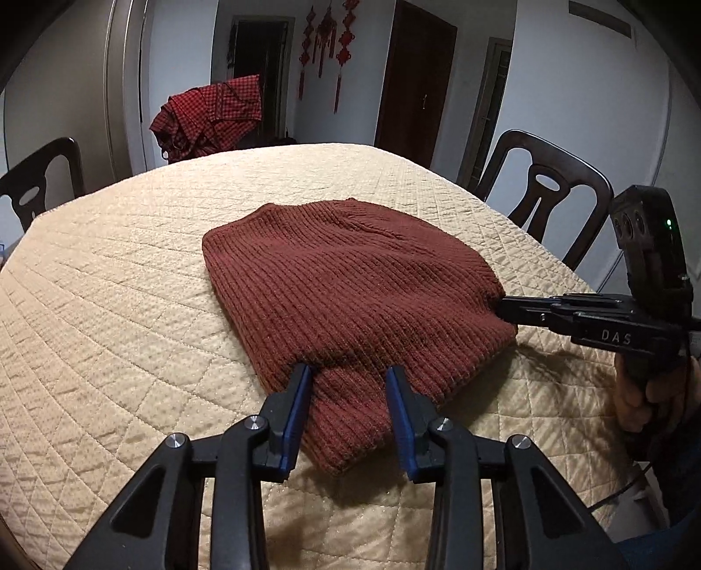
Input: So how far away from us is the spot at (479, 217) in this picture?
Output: approx. 13.9 inches
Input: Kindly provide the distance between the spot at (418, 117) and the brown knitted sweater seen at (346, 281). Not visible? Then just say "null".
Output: approx. 115.2 inches
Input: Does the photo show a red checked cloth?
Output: yes
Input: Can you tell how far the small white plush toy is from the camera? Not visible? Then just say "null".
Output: null
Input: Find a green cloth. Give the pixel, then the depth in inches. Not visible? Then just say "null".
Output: null
